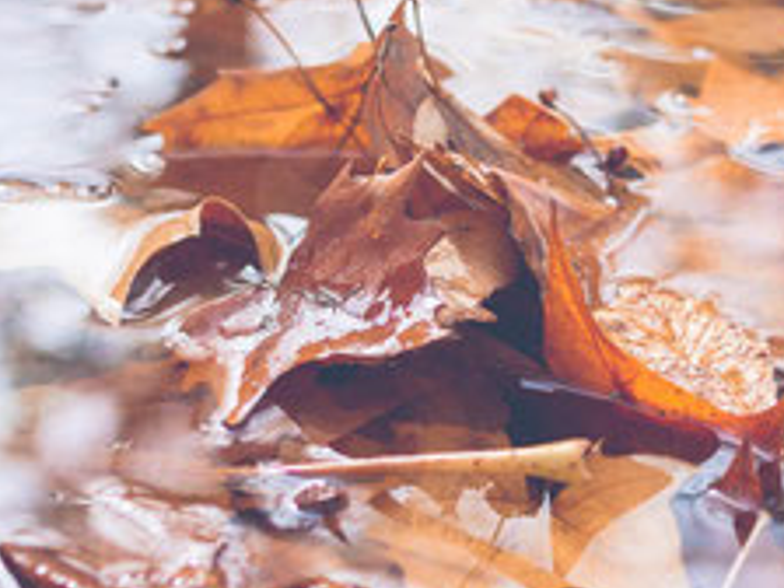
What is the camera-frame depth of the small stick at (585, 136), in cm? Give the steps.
Opposite edges: (545, 87), (614, 176)
Actual span across the view ≈ 3.0 cm
Apparent span = sqrt((614 - 545)^2 + (176 - 87)^2) = 113 px
Focal length ≈ 3380 px
Distance = focal length * actual span / apparent span = 3380 * 3.0 / 113 = 89.7 cm
